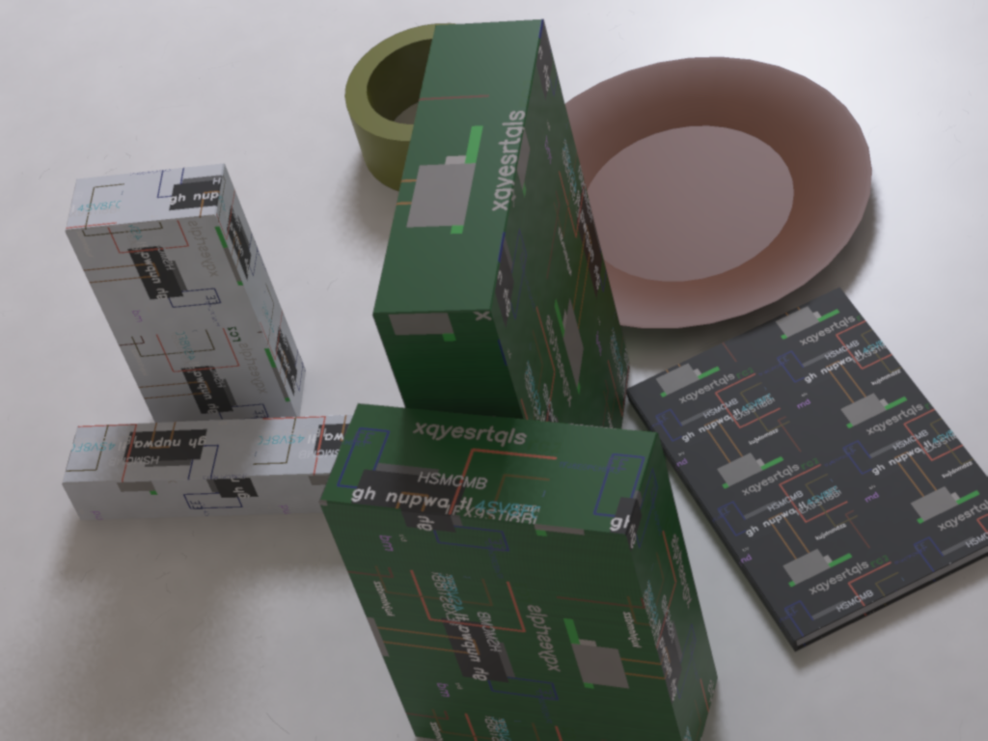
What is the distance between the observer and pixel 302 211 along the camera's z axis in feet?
5.330

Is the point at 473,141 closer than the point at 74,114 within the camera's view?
Yes

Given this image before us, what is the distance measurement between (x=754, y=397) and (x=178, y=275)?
323 millimetres

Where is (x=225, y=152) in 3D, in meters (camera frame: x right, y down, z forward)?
(-0.172, -0.139, 1.674)

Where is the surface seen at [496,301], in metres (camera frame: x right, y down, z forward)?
(0.001, -0.031, 1.181)

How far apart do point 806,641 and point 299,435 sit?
310mm

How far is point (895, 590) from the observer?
1.342m

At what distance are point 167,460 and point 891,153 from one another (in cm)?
46.5

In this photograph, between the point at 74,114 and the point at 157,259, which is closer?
the point at 157,259

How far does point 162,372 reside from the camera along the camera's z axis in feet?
4.868

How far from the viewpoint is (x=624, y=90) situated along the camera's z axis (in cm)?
161.6

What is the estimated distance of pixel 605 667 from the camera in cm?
124.7

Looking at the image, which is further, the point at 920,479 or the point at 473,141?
the point at 920,479

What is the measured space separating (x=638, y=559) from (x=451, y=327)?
13.4cm

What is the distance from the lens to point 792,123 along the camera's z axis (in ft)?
5.164

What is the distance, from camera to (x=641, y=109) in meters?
1.608

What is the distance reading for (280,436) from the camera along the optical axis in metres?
1.460
